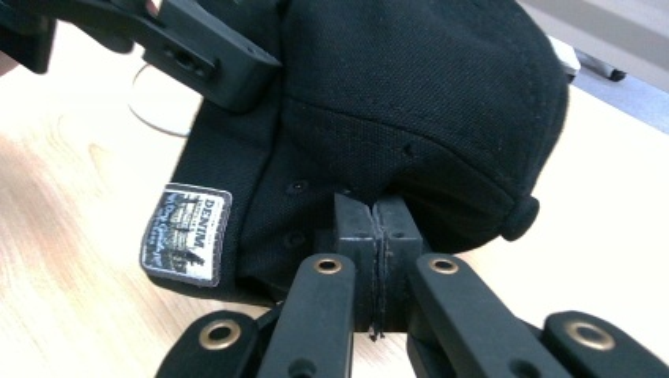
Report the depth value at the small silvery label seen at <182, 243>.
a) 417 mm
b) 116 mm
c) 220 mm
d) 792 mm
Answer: b
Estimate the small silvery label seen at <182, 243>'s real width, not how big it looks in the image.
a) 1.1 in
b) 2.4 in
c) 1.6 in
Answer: a
